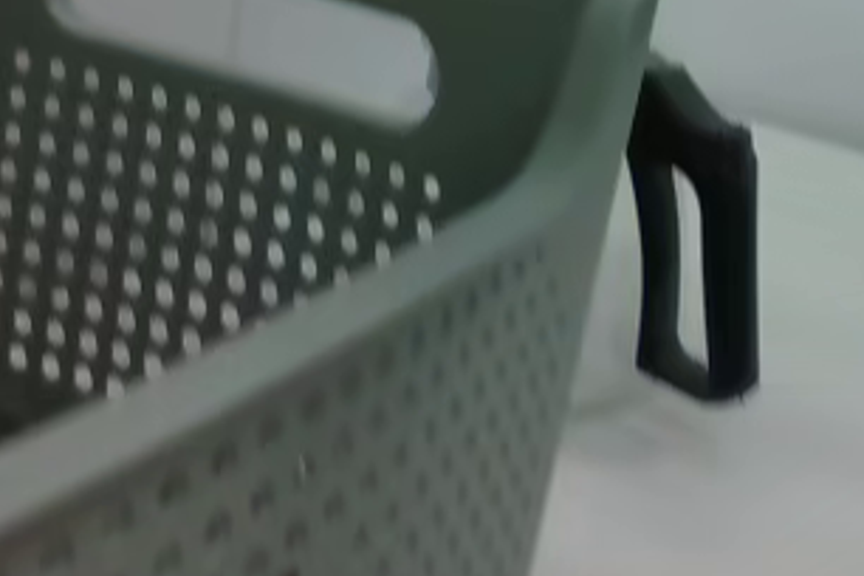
Would someone who claims the black handle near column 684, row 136 lies left of the image centre be mistaken?
Yes.

To push the black handle aside, should the gripper travel along the left or right part of the frame?
Right.

